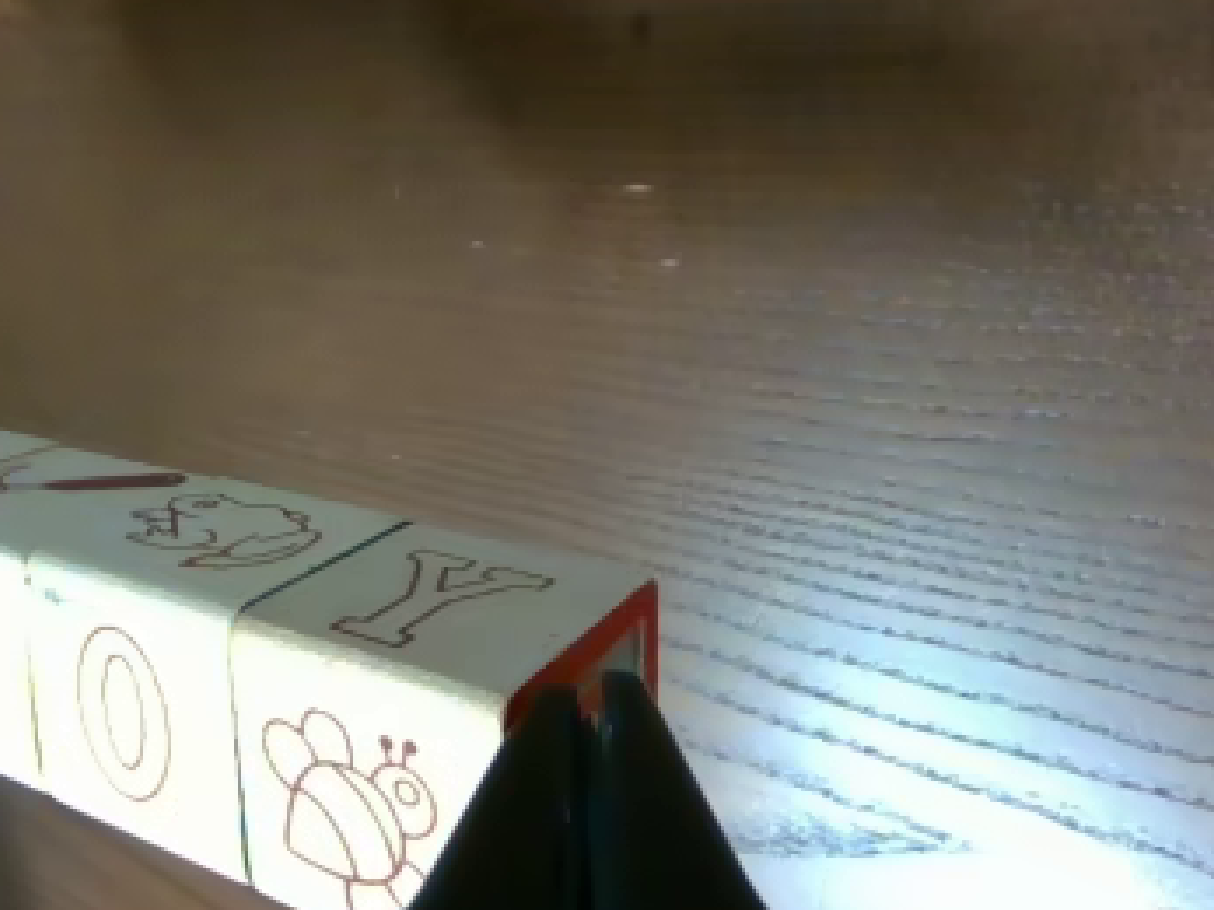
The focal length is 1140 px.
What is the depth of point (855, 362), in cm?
22.3
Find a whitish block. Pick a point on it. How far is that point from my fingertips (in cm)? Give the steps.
Where the fingertips would meet: pixel (557, 773), depth ≈ 9.5 cm
Whitish block: pixel (397, 656), depth ≈ 9.8 cm
Forward = object depth − fingertip depth = 9.8 − 9.5 = 0.3 cm
Right of the fingertips ≈ -1.4 cm
Down from the fingertips ≈ -0.9 cm
Distance = √(forward² + right² + down²) = √(0.3² + (-1.4)² + (-0.9)²) = 1.7 cm
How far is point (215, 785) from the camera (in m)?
0.109
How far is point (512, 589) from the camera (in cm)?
11.2
